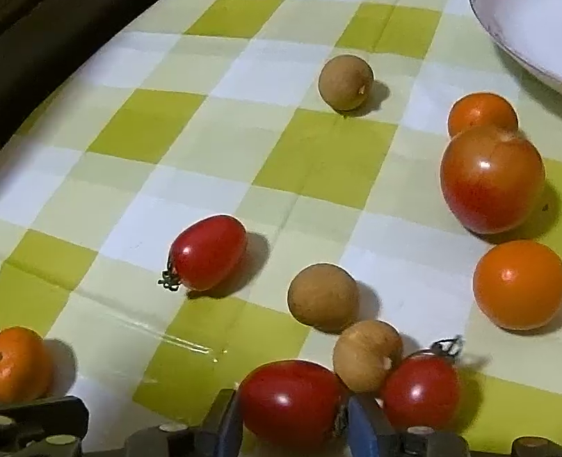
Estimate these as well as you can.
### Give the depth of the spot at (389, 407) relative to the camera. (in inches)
About 5.5 inches

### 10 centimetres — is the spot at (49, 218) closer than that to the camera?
No

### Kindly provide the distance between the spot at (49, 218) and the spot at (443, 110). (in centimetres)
About 21.4 centimetres

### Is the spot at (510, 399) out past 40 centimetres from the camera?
No

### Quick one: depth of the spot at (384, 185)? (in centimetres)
About 23.0 centimetres

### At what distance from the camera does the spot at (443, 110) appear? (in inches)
About 9.9 inches

